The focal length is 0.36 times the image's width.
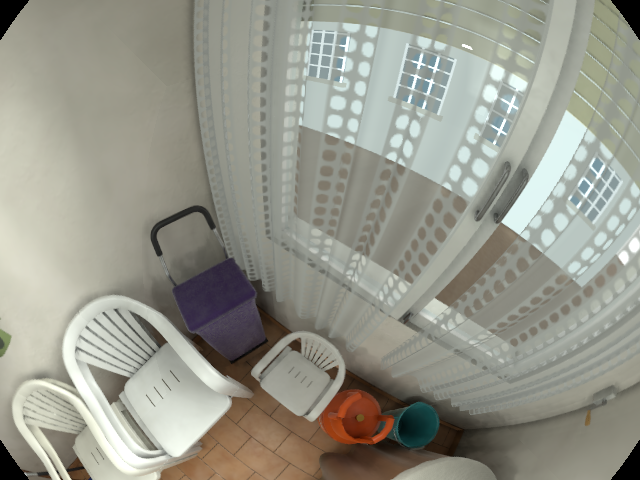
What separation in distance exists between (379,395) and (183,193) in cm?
157.7

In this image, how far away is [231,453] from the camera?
2.787ft

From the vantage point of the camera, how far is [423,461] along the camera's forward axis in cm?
51.8

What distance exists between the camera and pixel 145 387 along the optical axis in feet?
2.153

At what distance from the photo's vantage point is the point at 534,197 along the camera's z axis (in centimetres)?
218.1

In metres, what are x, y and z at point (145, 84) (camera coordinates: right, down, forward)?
(-0.501, -0.447, 0.404)

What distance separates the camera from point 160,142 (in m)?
0.564

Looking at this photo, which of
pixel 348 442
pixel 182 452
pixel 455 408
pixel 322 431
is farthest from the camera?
pixel 322 431

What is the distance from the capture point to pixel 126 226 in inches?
23.12

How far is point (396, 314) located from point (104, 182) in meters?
0.967

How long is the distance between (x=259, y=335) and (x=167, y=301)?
0.531 metres

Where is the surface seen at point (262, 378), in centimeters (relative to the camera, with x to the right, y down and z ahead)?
(-29.9, 72.0, 100.4)

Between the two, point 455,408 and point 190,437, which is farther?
point 455,408

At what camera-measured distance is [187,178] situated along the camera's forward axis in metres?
0.740

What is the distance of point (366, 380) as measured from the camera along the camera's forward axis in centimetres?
121.0

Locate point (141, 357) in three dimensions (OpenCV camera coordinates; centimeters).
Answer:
(-87.0, 57.3, 76.0)

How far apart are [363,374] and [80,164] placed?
1.586 m

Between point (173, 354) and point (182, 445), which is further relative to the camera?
point (173, 354)

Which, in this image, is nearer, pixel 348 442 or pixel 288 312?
pixel 348 442

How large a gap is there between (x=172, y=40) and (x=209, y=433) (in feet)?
6.083

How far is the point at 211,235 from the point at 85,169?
0.681m

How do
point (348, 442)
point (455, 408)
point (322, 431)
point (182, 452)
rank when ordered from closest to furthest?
point (182, 452) < point (348, 442) < point (455, 408) < point (322, 431)

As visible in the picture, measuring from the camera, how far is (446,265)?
41.5cm
